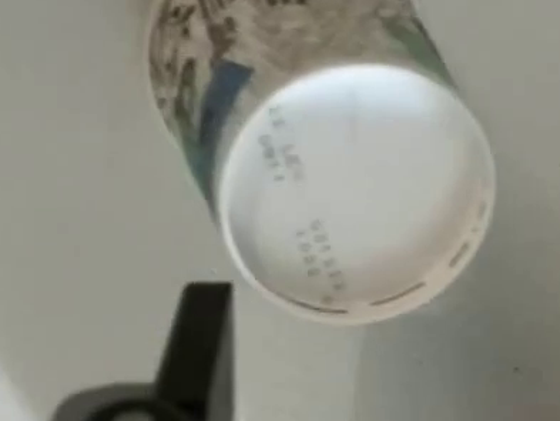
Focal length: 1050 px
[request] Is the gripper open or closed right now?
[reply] It's not clear, because only one dark part of it is in view.
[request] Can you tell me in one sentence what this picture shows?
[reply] A patterned paper cup with its white, code-stamped base facing the camera sits on a plain pale surface, with a dark gripper part at the lower left.
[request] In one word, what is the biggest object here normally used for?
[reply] Drinking
[request] Could you check which is nearer to the camera, the point at (163, 243) or the upside-down paper cup located at (331, 140)?
[reply] The upside-down paper cup located at (331, 140) is closer to the camera.
[request] Looking at this photo, what's the depth of the point at (71, 184)?
[reply] The camera is 33.4 cm from the point at (71, 184).
